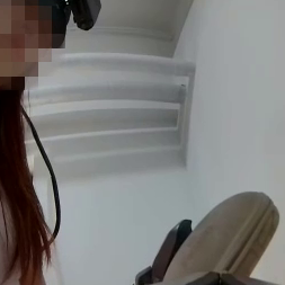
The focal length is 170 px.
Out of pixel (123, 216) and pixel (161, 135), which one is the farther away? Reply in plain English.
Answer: Of pixel (123, 216) and pixel (161, 135), the one with the larger depth is pixel (161, 135).
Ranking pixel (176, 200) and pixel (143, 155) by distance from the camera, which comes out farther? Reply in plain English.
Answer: Out of pixel (176, 200) and pixel (143, 155), the one further from the camera is pixel (143, 155).
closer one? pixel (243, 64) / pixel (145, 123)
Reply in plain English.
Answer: Measured from the camera, the closer of pixel (243, 64) and pixel (145, 123) is pixel (243, 64).
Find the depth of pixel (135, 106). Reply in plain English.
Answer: The camera sees pixel (135, 106) at a depth of 4.5ft.
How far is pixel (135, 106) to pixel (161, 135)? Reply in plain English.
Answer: Between pixel (135, 106) and pixel (161, 135), the distance is 1.0ft.
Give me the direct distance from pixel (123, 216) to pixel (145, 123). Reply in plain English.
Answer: In the real scene, pixel (123, 216) and pixel (145, 123) are separated by 2.4ft, point to point.
